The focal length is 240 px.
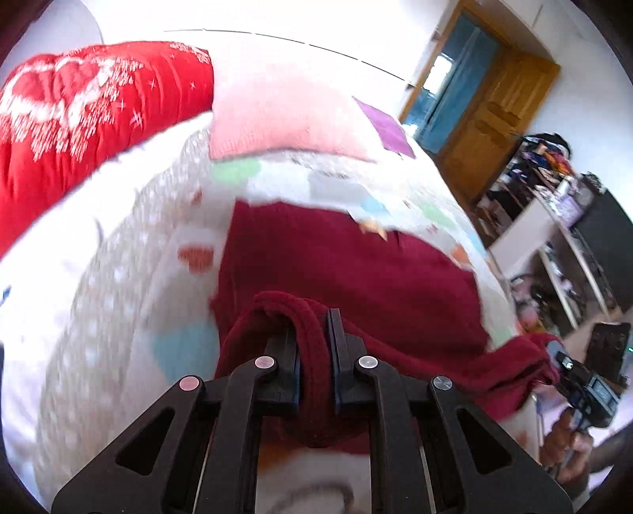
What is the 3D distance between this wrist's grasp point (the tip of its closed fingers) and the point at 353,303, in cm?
13.7

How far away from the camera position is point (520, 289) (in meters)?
1.19

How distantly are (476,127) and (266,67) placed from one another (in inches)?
114.83

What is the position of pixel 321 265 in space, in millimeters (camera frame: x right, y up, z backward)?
(10, -7, -281)

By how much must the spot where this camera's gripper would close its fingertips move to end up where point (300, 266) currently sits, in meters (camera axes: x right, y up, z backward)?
(-0.014, 0.027, -0.138)

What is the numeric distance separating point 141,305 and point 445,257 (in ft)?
1.49

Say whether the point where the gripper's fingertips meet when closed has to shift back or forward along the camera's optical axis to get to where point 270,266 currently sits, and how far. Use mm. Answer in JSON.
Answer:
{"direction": "forward", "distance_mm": 124}

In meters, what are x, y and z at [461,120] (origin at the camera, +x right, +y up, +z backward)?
(1.926, 1.799, -2.338)

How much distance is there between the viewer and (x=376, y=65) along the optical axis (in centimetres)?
141.8

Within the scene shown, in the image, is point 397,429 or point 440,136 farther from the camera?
point 440,136

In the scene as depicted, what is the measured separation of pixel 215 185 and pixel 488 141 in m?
2.87

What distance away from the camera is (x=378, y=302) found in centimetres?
27.2

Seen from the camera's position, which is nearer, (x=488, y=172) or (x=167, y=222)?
(x=167, y=222)

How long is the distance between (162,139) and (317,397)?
0.54m

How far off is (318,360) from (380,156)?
561 mm

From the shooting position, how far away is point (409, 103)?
2.16 meters

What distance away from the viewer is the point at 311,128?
41.9cm

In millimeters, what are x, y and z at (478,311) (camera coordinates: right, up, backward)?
(261, -82, -313)

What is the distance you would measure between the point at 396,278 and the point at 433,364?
122mm

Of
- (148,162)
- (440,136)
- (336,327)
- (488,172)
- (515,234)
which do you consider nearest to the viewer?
(336,327)

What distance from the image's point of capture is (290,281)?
0.825 feet

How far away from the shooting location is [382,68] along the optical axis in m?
1.44

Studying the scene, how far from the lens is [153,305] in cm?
20.6

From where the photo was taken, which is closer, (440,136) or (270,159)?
(270,159)

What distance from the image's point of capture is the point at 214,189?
338 millimetres

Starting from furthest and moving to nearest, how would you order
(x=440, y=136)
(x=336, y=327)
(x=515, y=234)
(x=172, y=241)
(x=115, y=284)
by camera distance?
(x=440, y=136)
(x=515, y=234)
(x=172, y=241)
(x=115, y=284)
(x=336, y=327)

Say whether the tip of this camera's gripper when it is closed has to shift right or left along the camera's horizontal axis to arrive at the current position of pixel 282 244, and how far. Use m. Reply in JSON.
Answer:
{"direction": "left", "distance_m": 0.035}
